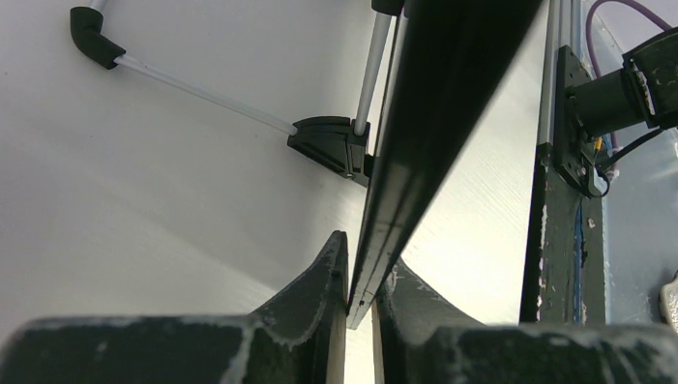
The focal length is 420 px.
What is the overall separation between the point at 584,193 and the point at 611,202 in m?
0.09

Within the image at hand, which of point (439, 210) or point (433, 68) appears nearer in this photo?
point (433, 68)

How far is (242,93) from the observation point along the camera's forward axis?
0.21 metres

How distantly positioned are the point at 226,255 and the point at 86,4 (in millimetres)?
121

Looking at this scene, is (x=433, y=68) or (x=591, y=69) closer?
(x=433, y=68)

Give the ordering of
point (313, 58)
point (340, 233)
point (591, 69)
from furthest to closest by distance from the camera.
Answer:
1. point (591, 69)
2. point (313, 58)
3. point (340, 233)

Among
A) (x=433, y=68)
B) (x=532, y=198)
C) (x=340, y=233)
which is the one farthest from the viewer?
(x=532, y=198)

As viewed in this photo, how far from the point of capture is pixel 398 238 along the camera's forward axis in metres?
0.07

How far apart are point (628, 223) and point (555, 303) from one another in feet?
0.78

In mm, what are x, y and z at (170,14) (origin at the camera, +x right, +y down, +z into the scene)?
(-79, -84, 200)

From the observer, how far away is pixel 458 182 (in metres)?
0.30

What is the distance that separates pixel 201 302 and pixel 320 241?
0.219 ft

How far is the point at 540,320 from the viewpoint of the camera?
0.32 m

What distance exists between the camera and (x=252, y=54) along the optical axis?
0.731ft

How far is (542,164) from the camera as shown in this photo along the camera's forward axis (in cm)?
39.4

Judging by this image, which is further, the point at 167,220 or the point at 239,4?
the point at 239,4

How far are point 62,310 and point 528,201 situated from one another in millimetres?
339

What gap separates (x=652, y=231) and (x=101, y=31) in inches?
25.45

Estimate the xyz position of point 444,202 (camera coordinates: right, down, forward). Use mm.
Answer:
(74, 7, 289)

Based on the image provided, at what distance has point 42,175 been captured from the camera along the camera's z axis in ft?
0.51

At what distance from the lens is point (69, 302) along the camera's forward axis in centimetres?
15.0

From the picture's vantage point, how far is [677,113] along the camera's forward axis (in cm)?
37.1

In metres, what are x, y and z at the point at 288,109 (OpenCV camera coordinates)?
(-0.027, -0.045, 0.228)
